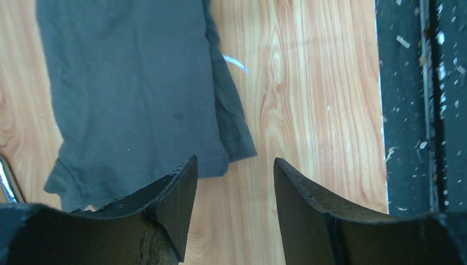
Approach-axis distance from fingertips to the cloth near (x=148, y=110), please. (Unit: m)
Around 0.062 m forward.
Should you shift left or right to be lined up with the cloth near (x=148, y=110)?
Left!
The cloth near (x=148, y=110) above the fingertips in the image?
Yes.
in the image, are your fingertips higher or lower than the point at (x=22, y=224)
The fingertips are higher in the image.
